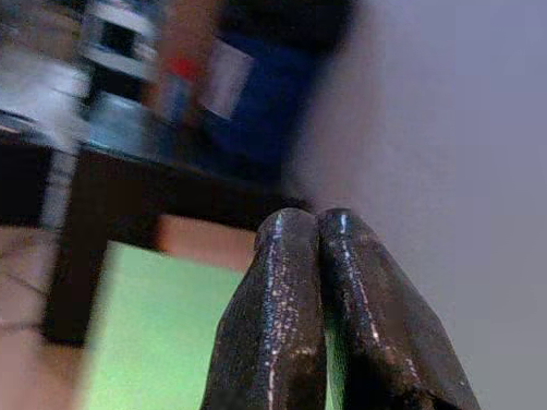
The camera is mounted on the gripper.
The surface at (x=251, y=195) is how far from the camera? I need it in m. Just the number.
0.914

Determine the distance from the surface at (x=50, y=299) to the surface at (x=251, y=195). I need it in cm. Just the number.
47.5

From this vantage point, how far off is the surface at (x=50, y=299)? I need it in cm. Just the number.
93.6

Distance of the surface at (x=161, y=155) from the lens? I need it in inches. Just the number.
35.9

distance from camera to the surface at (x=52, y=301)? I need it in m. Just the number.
0.937

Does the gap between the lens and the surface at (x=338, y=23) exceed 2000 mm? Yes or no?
no

